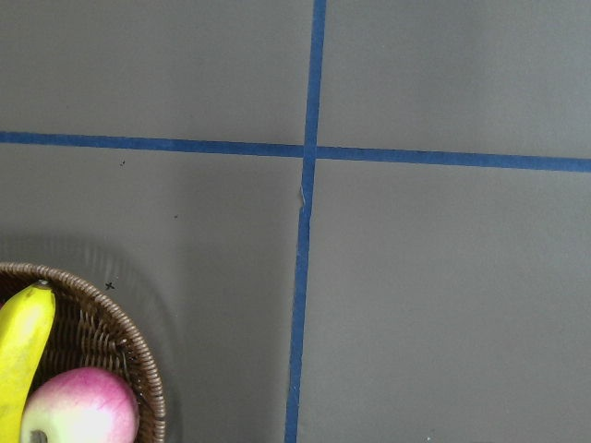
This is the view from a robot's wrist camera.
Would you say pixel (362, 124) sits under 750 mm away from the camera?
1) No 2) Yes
2)
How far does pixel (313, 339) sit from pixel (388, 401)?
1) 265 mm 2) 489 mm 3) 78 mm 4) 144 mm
3)
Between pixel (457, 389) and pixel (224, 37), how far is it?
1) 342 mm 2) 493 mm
1)
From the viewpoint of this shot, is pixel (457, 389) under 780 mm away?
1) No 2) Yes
2)
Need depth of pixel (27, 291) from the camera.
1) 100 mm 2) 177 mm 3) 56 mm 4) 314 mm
4)
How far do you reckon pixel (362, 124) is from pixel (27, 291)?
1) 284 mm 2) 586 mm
1)
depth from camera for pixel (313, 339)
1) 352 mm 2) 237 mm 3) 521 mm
1)
